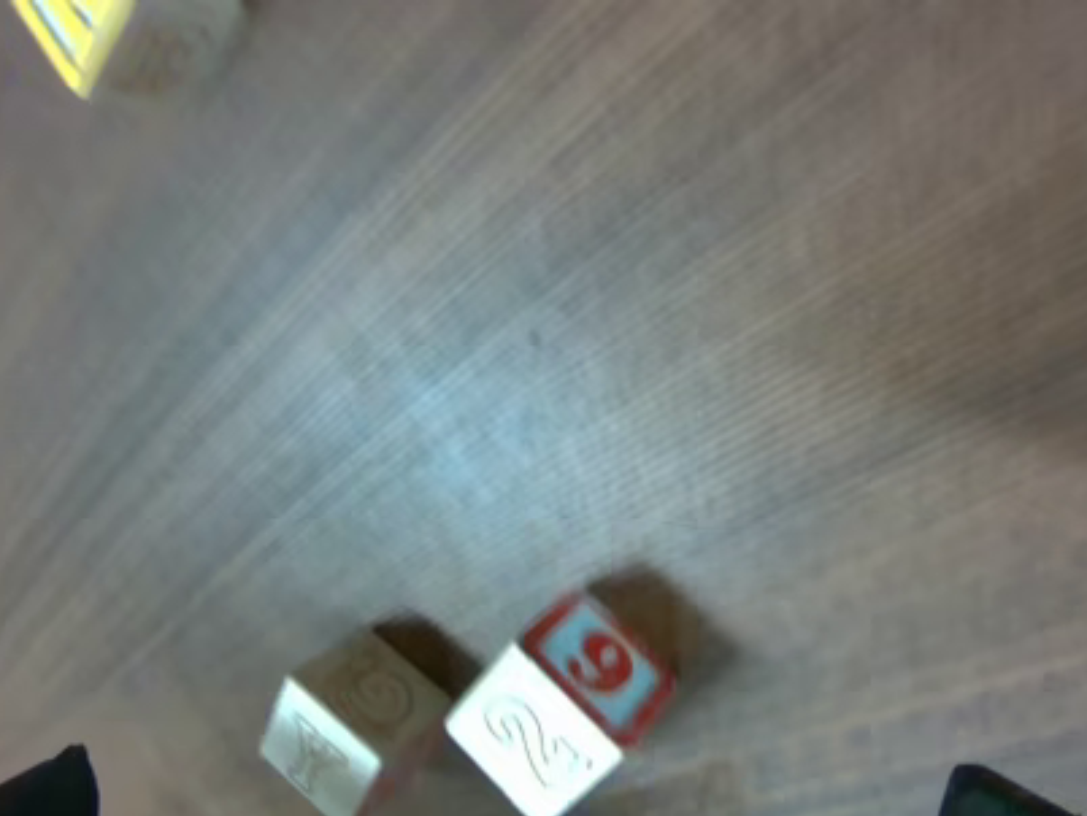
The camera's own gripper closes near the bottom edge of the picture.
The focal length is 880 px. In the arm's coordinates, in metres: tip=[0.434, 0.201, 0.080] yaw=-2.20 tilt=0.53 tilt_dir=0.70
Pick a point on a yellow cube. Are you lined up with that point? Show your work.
Yellow cube: pixel (125, 44)
Spot straight below the gripper: (747, 549)
Error right in the image ≈ -0.128 m
Error up in the image ≈ 0.093 m
Image right, in the arm's axes = (cos(yaw), sin(yaw)) = (cos(-2.20), sin(-2.20)) = (-0.589, -0.808)
Image up, in the arm's axes = (-sin(yaw), cos(yaw)) = (0.808, -0.589)
Move = error right × image right + error up × image up = -0.128 × (-0.589, -0.808) + 0.093 × (0.808, -0.589) = (0.151, 0.049) m
Target = tip + move = (0.434, 0.201) + (0.151, 0.049) = (0.585, 0.250) m
Length of the move = √(0.151² + 0.049²) = 0.159 m
Lined up (within 0.02 m)? 0.159 ≥ 0.02, so no
